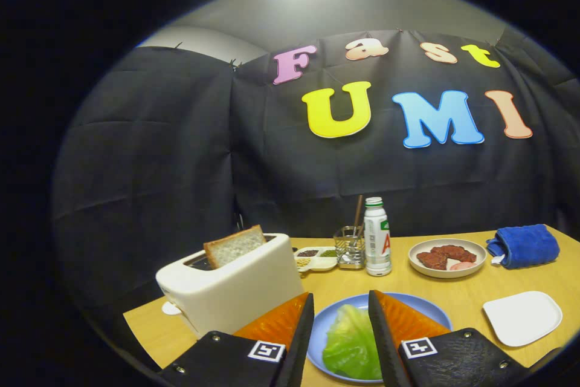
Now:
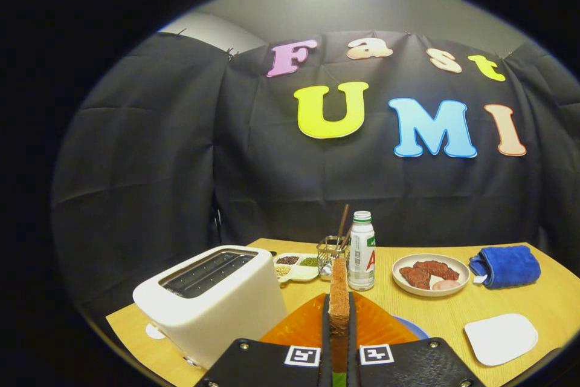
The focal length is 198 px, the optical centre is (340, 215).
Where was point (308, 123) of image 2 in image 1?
[318, 124]
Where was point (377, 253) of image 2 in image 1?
[394, 241]
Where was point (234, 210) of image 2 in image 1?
[256, 211]
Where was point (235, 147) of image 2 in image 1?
[252, 152]
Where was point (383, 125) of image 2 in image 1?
[390, 120]
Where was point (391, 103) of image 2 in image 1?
[394, 98]
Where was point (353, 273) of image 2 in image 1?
[370, 258]
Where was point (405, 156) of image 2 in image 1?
[415, 147]
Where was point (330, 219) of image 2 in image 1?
[347, 214]
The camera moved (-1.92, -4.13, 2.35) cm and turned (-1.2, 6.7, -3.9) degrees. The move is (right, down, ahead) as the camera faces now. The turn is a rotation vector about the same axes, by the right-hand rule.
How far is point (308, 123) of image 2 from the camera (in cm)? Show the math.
In image 1: (318, 124)
Lens distortion: too large to triangulate
Estimated depth ≈ 69.9 cm
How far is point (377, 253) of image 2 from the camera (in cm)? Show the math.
In image 1: (394, 241)
Lens distortion: too large to triangulate
Estimated depth ≈ 64.8 cm
